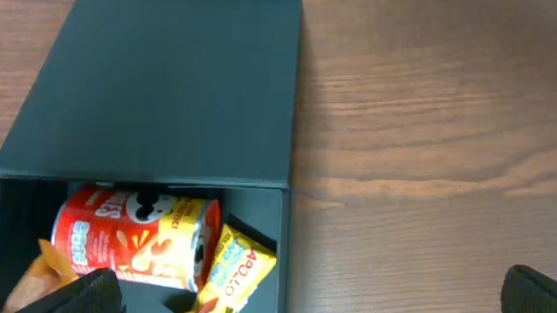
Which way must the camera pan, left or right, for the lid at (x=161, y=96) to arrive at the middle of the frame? left
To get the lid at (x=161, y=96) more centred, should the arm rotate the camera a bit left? yes
